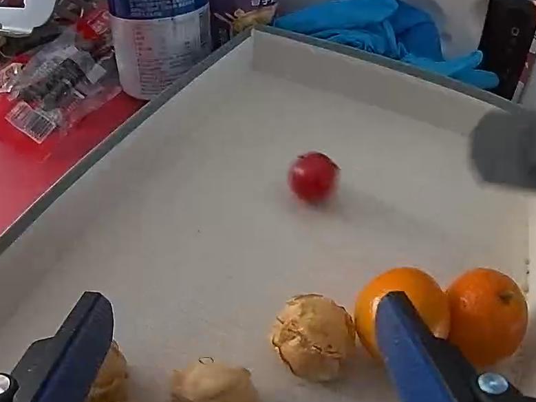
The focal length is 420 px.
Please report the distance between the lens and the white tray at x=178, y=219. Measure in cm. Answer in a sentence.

The z-distance from the camera to the white tray at x=178, y=219 is 19.0cm.

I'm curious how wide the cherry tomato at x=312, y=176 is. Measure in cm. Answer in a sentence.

A grasp on the cherry tomato at x=312, y=176 requires a jaw opening of about 2.3cm.

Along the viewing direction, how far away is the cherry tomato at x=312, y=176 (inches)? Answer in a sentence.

The distance from the camera to the cherry tomato at x=312, y=176 is 7.5in.

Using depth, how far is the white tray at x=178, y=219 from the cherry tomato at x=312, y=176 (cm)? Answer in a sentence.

distance from the white tray at x=178, y=219 to the cherry tomato at x=312, y=176 is roughly 6.4cm

